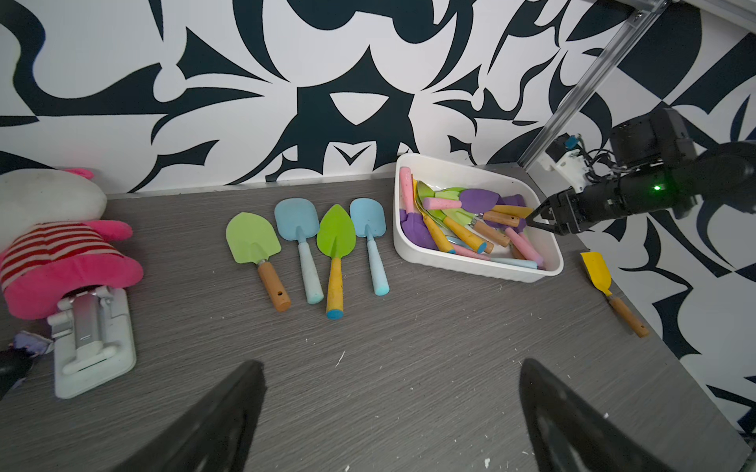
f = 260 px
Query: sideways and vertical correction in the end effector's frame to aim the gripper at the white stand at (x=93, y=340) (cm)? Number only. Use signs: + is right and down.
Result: -34.1, 16.1
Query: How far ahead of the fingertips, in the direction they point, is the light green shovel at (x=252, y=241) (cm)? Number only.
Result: 33.0
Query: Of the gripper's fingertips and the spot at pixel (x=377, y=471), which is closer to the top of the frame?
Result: The gripper's fingertips.
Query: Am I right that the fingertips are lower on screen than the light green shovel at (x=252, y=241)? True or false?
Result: True.
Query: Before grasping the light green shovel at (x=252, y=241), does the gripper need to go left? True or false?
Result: True.
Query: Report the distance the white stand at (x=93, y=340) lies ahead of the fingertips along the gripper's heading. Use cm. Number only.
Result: 15.7
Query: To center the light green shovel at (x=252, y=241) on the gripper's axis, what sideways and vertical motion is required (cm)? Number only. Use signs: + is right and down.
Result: -22.8, 13.6
